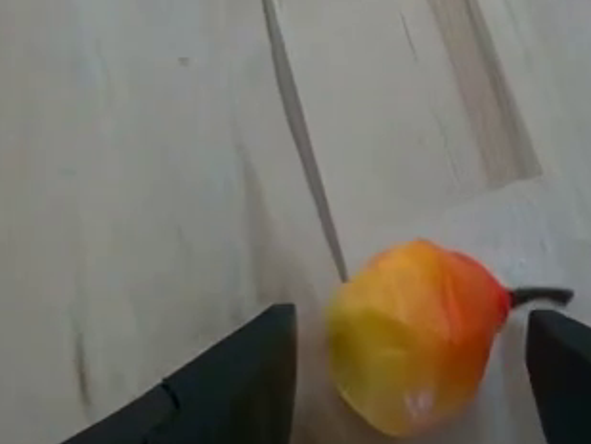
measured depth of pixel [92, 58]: 5.7 inches
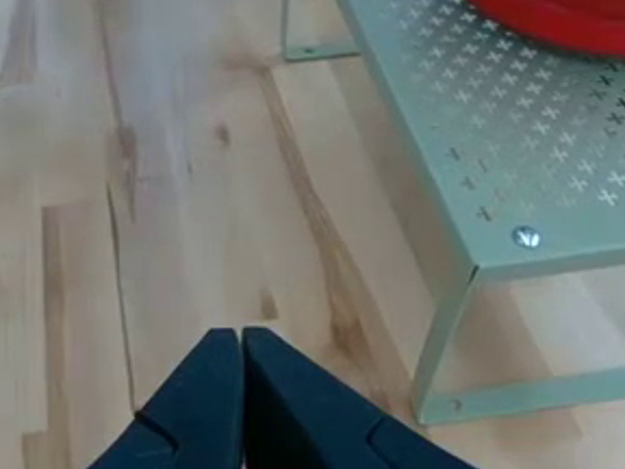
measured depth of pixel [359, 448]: 2.7 inches
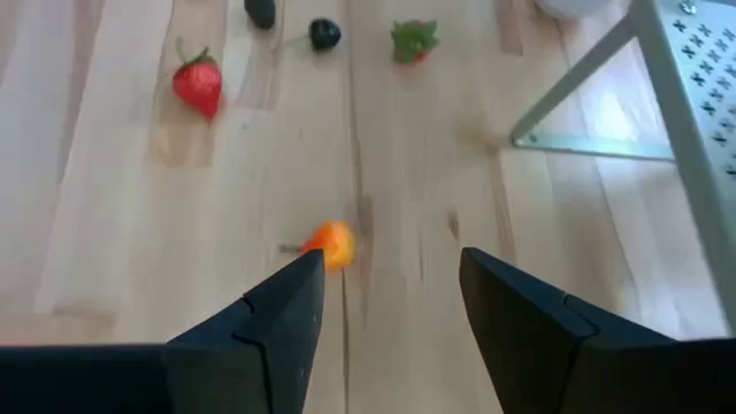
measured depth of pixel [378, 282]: 9.9 inches
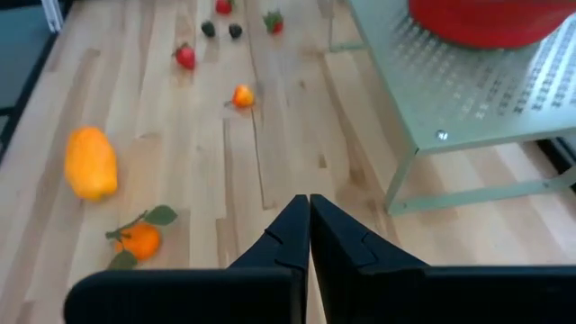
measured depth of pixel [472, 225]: 12.8 inches
